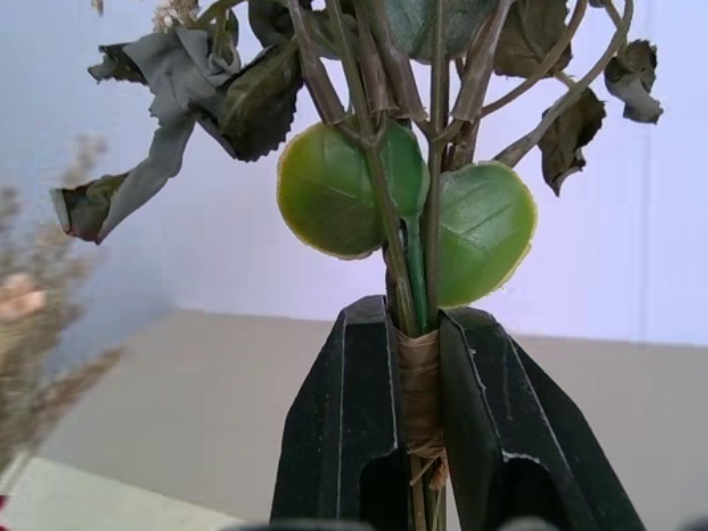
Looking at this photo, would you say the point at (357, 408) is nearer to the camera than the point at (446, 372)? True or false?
True.
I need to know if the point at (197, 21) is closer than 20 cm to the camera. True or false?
True.
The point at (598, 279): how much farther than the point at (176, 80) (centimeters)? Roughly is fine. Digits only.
52
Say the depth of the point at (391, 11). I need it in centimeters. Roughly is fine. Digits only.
9
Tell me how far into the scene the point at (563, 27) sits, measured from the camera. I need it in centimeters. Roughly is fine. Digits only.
10
